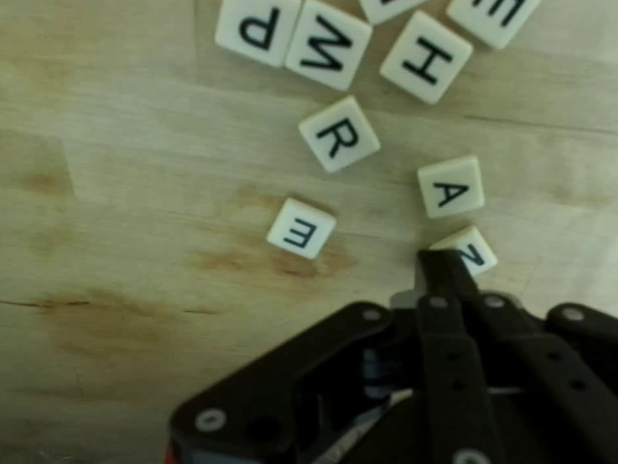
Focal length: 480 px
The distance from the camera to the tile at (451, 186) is 14.9 cm.
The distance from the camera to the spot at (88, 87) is 14.5 cm.
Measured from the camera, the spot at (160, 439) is 8.1 cm away.
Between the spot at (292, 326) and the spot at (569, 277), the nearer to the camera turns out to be the spot at (569, 277).
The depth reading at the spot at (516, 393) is 9.3 cm.
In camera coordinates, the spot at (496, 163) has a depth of 14.8 cm.
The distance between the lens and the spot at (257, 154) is 15.3 cm.
